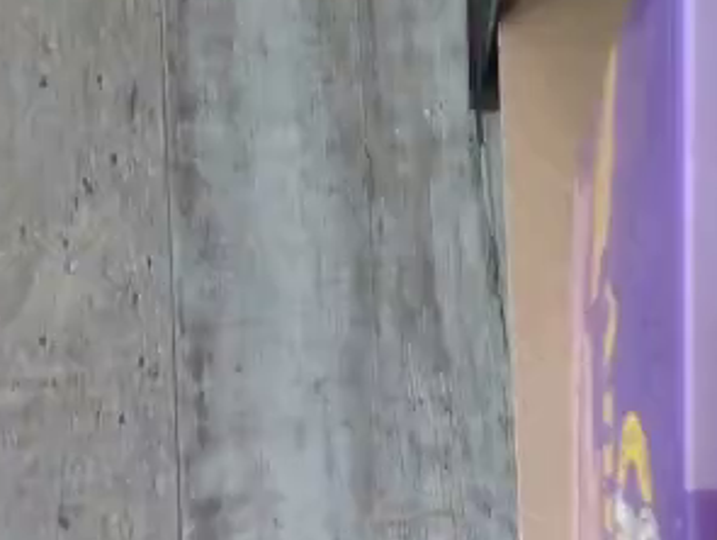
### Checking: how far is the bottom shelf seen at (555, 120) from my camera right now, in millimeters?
332 millimeters.

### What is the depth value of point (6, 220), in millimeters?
411 millimeters.

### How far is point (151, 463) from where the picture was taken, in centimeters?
40.4 centimeters.

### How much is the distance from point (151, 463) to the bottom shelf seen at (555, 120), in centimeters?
15.1 centimeters.

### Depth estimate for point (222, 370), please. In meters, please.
0.406 meters.

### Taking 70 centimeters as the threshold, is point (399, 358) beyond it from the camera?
No.

